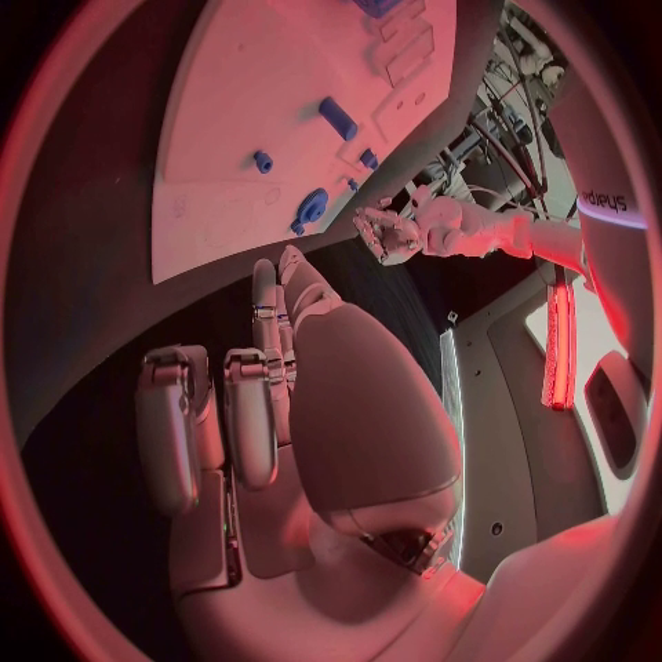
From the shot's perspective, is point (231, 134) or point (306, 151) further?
point (306, 151)

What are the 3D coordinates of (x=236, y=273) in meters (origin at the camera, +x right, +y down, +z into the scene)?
(-0.169, -0.085, 0.322)

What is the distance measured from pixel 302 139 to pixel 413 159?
1.519 ft

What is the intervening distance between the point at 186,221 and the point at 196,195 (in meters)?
0.028

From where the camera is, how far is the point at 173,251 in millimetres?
155

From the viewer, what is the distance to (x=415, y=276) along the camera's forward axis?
2.587 meters

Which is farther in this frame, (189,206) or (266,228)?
(266,228)

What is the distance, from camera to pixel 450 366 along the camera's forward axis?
7.753ft

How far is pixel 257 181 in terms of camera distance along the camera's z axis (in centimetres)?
17.0

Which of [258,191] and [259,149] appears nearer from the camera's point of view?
[259,149]

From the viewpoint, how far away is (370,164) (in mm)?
254

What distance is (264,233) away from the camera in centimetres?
27.3

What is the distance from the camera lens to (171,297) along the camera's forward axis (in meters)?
0.212

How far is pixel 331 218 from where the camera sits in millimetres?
427

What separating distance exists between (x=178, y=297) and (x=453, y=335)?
10.989ft

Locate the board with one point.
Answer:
(264,97)

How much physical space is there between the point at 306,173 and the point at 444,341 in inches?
127.76

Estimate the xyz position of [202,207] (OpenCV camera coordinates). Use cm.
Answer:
(-12.0, -9.5, 14.3)
